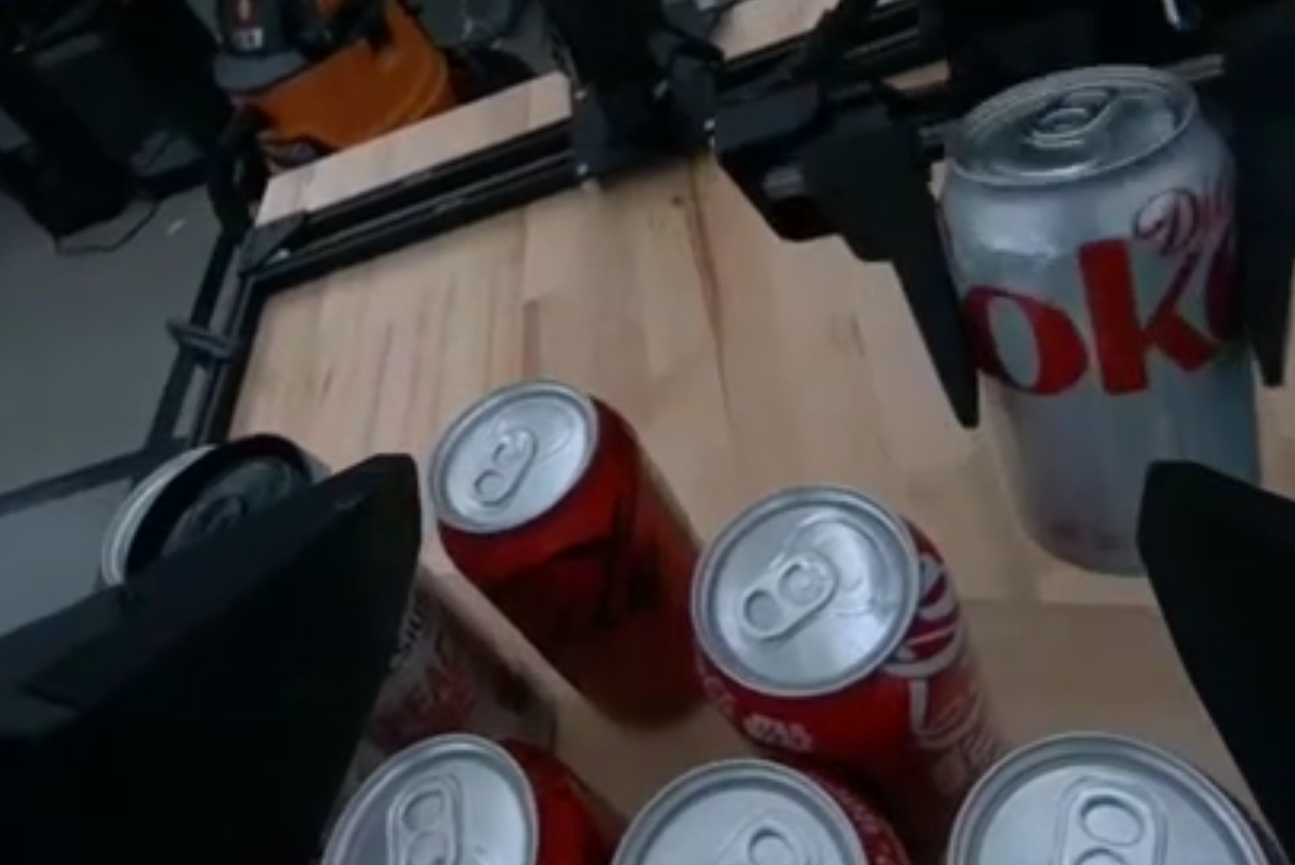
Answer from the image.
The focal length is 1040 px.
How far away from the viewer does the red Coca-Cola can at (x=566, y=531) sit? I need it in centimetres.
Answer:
28.0 cm
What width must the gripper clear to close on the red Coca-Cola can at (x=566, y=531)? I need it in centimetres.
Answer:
5.9 cm
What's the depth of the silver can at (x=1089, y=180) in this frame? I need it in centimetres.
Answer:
21.4 cm
